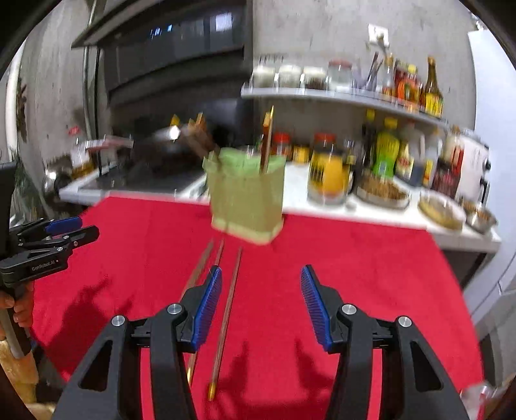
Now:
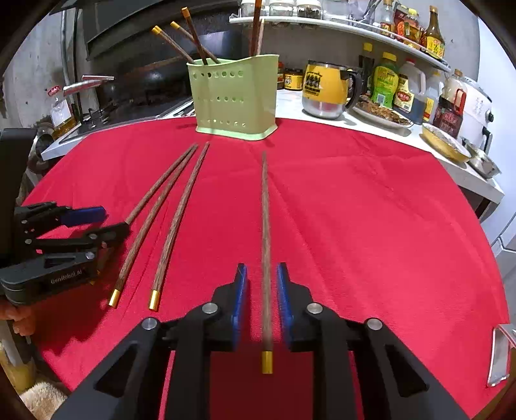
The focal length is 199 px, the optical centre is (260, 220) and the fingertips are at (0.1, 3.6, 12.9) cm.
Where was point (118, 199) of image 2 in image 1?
[144, 287]
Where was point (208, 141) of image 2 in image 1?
[222, 240]
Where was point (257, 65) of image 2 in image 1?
[266, 182]
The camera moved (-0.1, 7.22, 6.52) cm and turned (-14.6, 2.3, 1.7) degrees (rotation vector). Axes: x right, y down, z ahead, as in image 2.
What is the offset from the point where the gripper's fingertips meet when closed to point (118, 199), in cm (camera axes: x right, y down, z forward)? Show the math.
Same point in image 1: (144, 287)
Lens distortion: too large to triangulate
Estimated depth ≈ 20.6 cm
Right of the camera ≈ -18.2 cm
Down from the camera ≈ -2.7 cm
From the fingertips = (right, down, depth) - fingertips = (-18.2, -2.7, 20.6) - (0.1, 3.6, 12.9) = (-18.3, -6.3, 7.7) cm
Between the fingers? no
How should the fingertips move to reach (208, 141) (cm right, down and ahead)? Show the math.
Same point in image 1: (222, 240)
Lens distortion: too large to triangulate
Estimated depth ≈ 29.6 cm
Right of the camera ≈ -8.4 cm
Down from the camera ≈ -12.8 cm
From the fingertips = (right, down, depth) - fingertips = (-8.4, -12.8, 29.6) - (0.1, 3.6, 12.9) = (-8.5, -16.4, 16.7) cm
Between the fingers? no
